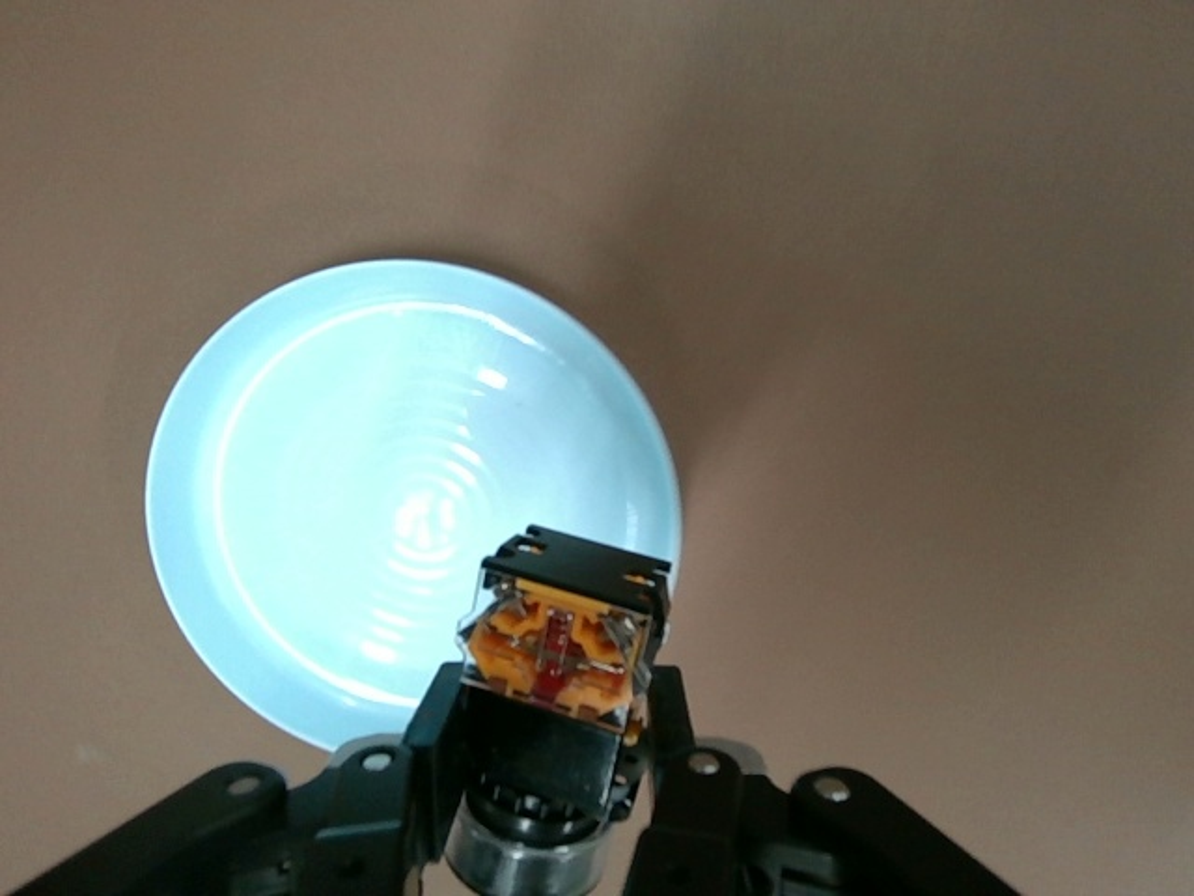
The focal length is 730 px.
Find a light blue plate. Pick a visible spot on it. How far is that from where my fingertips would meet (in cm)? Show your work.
Where the fingertips would meet: pixel (557, 729), depth ≈ 16.4 cm
Light blue plate: pixel (387, 415), depth ≈ 26.0 cm
Ahead = object depth - fingertip depth = 26.0 - 16.4 = 9.6 cm
Right of the fingertips ≈ -6.7 cm
Down from the fingertips ≈ -7.7 cm
Straight-line distance = √(ahead² + right² + down²) = √(9.6² + (-6.7)² + (-7.7)²) = 14.0 cm
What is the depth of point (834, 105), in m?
0.245
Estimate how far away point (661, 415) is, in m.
0.268
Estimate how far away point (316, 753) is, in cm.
29.6
